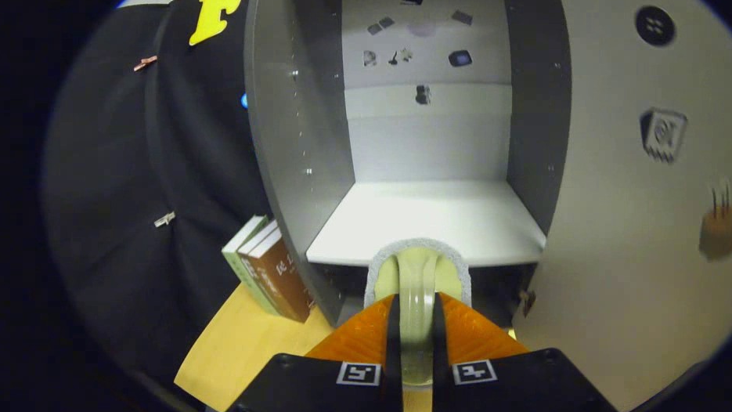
Camera distance of the open cabinet at (x=420, y=95)?
A) 948 mm B) 120 mm C) 238 mm D) 475 mm
-> D)
the depth at the wooden counter at (x=239, y=353)?
A) 1122 mm B) 714 mm C) 455 mm
-> C)
distance camera the surface at (x=365, y=184)
A) 391 mm B) 268 mm C) 831 mm D) 570 mm
-> D)
Could you check which is nearer to the camera, the surface at (x=592, y=190) or the surface at (x=289, y=188)?
A) the surface at (x=289, y=188) B) the surface at (x=592, y=190)
-> B)
